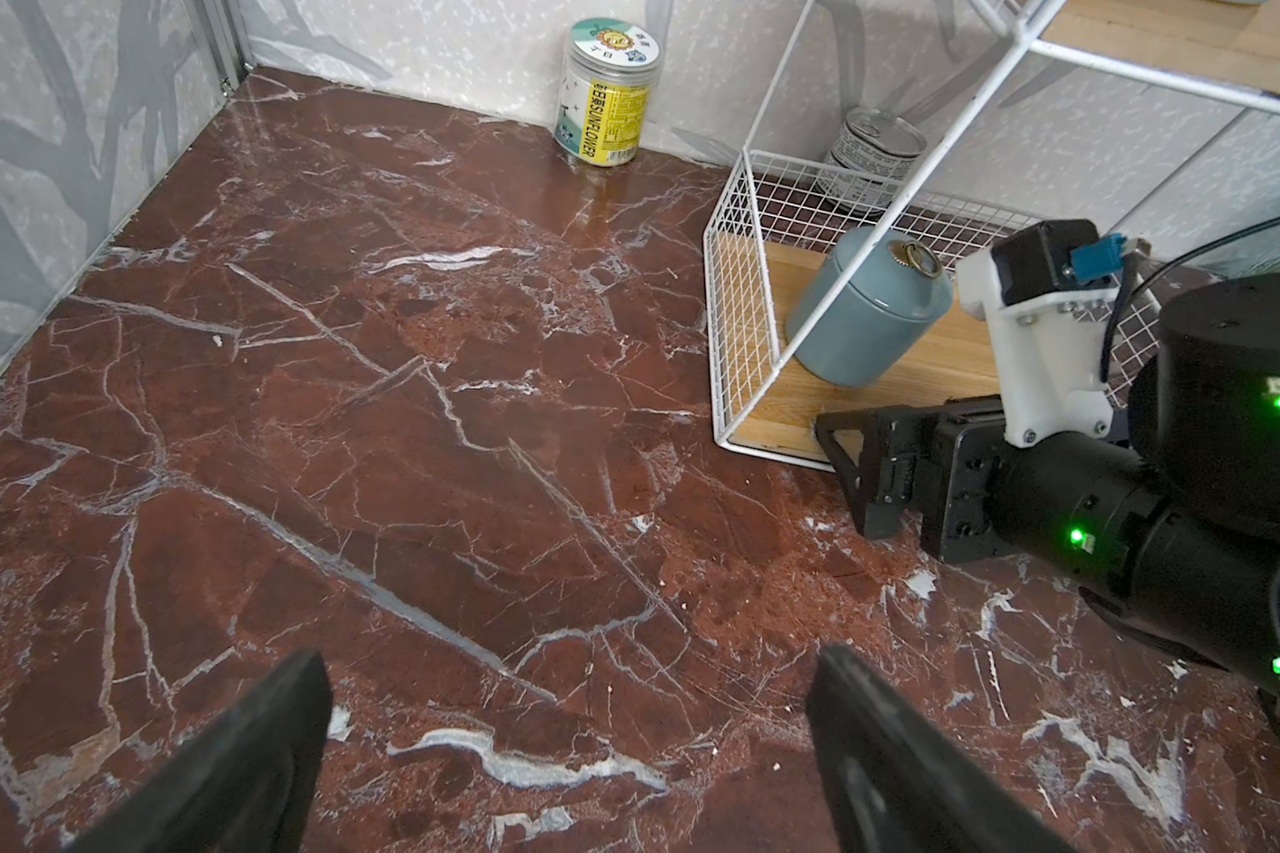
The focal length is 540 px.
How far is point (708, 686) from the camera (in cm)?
27.4
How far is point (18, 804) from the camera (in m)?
0.209
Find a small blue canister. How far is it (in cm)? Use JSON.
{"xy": [893, 301], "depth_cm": 31.1}
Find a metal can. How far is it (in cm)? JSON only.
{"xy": [877, 147], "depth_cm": 47.8}
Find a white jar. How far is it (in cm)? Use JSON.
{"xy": [610, 50], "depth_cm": 44.0}
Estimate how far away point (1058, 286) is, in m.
0.236
